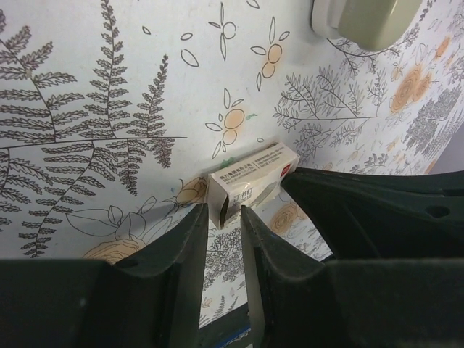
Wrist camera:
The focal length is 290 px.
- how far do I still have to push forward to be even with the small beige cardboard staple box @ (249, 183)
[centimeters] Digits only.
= 1.0
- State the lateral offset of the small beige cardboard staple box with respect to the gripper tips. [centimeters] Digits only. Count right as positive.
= 1.3
